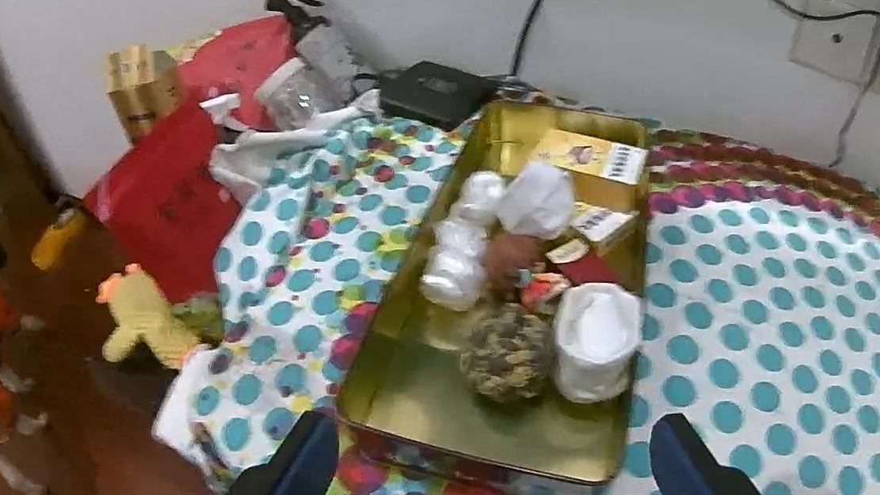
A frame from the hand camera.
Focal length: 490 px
Were the yellow plush duck exchanged with an item placed at the very middle of the picture, in which direction, right or left, would the yellow plush duck be carried?
=> Right
If the camera were focused on the woven ball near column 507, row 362, would switching to the yellow plush duck mean focusing farther away?
=> Yes
Counting sideways only, which of the yellow plush duck or the woven ball sits farther from the left side of the frame?
=> The woven ball
If a photographer sorted just the yellow plush duck and the woven ball into near and far layers, would the woven ball go in the background or the foreground?
=> The foreground
